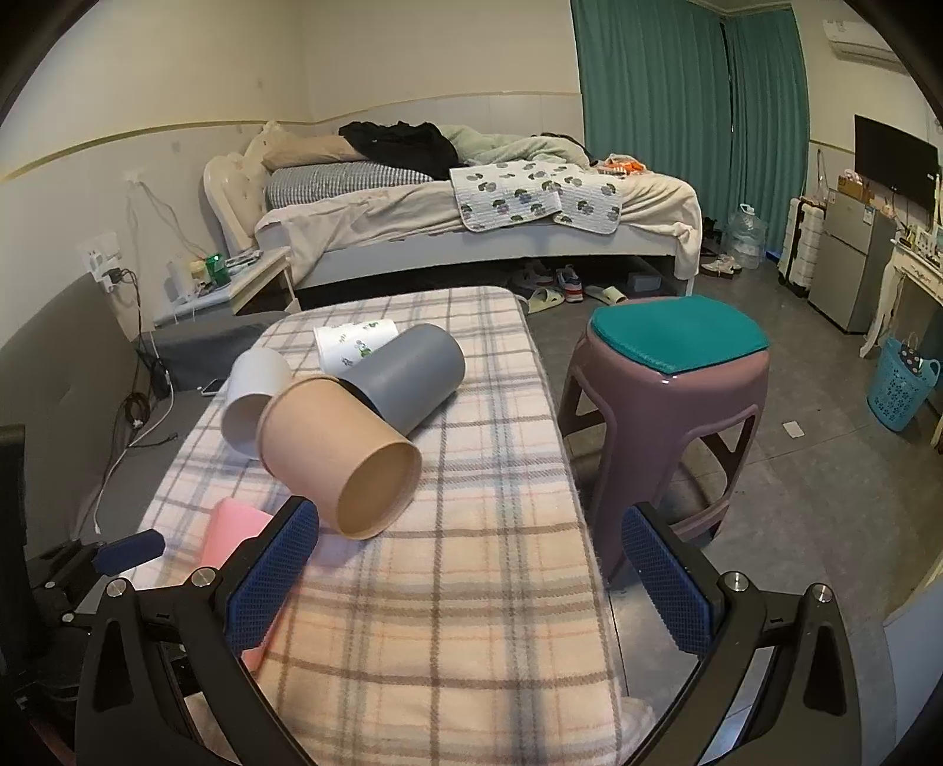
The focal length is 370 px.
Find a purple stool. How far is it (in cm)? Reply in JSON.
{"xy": [666, 401], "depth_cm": 40.9}
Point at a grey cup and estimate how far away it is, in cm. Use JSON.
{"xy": [407, 377], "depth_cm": 27.4}
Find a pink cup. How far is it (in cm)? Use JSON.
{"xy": [236, 531], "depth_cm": 16.3}
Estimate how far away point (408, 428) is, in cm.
27.7
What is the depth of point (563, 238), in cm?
134.1
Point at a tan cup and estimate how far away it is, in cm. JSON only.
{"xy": [342, 454], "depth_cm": 19.0}
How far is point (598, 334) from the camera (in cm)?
49.3
